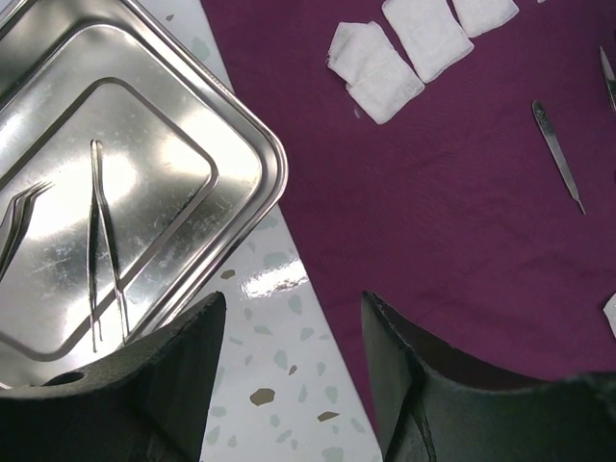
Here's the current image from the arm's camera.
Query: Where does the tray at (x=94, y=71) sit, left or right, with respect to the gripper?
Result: left
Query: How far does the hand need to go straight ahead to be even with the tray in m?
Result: 0.144
